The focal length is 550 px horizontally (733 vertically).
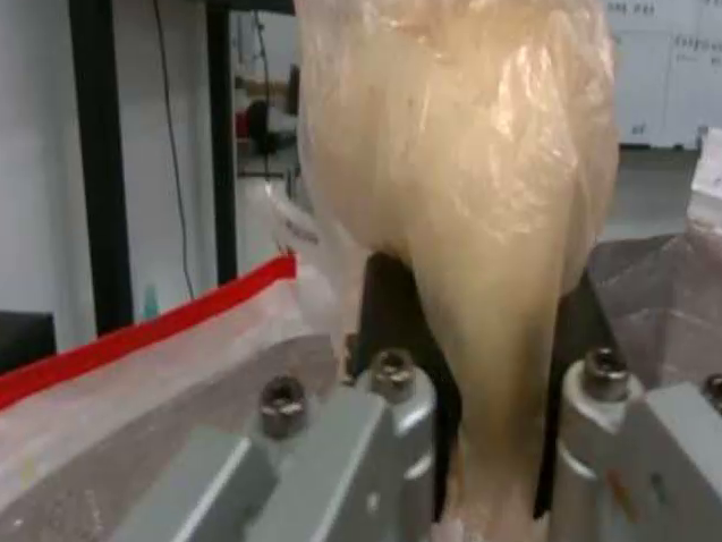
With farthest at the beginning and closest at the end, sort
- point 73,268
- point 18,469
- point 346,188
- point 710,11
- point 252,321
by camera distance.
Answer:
point 710,11 → point 73,268 → point 252,321 → point 18,469 → point 346,188

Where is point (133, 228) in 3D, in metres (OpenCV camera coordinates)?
(-0.430, -0.062, 1.102)

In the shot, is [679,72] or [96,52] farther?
[679,72]

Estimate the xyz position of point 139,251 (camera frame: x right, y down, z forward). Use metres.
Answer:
(-0.426, -0.030, 1.125)

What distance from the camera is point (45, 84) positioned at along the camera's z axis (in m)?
0.837

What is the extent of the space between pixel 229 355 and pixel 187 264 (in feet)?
3.835

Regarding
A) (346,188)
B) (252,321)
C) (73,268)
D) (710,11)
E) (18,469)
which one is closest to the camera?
(346,188)

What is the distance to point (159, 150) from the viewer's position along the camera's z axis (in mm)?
1181

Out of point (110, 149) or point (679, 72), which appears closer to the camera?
point (110, 149)

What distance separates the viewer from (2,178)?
2.561ft

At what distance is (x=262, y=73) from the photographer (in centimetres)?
259.3

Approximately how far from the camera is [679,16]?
2542 millimetres

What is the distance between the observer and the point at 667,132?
265.4 cm

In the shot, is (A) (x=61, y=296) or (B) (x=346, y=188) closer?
(B) (x=346, y=188)

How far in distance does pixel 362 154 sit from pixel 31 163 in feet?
2.831

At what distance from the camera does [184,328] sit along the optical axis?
213 mm

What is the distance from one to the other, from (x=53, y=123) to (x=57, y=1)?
0.436 ft

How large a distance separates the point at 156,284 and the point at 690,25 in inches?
103.83

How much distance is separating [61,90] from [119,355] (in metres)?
0.794

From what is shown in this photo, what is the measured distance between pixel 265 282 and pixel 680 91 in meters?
3.003

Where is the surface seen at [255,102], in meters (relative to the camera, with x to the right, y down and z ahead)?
(-0.379, -0.464, 2.063)

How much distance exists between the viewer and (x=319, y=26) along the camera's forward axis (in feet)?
0.371

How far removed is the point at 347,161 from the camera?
4.30 inches
